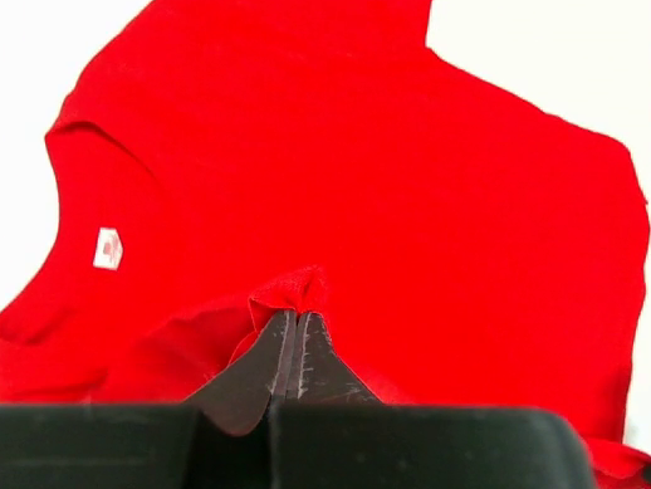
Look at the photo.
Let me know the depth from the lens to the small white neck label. About 12.8 inches
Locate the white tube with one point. Can't see any white tube
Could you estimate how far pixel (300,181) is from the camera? About 15.5 inches
